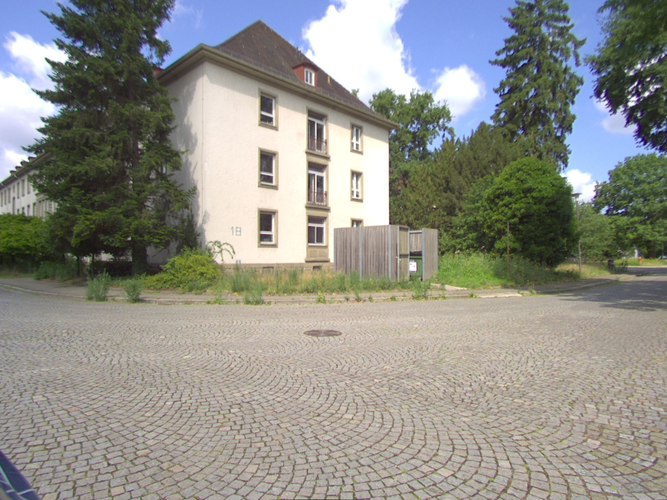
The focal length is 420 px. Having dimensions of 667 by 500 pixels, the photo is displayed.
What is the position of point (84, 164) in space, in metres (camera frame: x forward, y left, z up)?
(17.40, 10.60, 3.52)

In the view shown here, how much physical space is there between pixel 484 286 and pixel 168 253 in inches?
693

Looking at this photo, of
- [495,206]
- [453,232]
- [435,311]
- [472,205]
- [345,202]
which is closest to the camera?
[435,311]

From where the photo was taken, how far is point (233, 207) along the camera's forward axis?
908 inches

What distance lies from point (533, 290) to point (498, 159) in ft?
54.7

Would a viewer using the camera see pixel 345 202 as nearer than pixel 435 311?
No

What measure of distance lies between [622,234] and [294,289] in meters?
68.8

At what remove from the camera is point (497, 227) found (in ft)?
80.1

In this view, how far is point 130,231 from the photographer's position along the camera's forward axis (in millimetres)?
18279

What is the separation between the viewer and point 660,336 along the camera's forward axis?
777 cm

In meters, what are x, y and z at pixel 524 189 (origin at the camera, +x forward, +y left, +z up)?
(23.56, -10.65, 3.30)

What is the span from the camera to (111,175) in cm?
2034

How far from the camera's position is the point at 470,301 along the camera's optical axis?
1388 centimetres

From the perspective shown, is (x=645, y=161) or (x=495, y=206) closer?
(x=495, y=206)

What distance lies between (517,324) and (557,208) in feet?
54.3

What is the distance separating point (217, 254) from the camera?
73.1 ft

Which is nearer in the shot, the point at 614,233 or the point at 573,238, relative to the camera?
the point at 573,238

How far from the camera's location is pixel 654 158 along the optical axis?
68495 millimetres

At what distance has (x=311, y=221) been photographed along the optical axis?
30.1 meters

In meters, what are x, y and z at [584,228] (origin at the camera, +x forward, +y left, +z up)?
(24.82, -14.67, 1.20)

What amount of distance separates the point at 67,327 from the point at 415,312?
811 cm

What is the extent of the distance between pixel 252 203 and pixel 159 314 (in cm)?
1392

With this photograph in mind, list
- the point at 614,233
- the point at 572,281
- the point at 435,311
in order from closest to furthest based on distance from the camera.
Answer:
the point at 435,311, the point at 572,281, the point at 614,233
